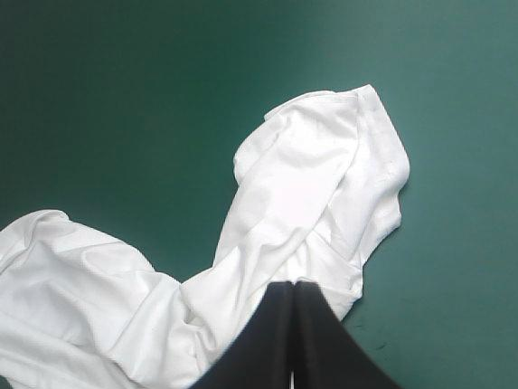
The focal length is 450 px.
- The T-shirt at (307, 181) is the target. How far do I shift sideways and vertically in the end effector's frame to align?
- 1.6 cm right, 6.5 cm down
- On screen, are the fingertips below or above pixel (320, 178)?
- below
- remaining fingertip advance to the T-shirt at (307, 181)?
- 30.2 cm
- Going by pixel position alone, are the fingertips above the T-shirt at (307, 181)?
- no
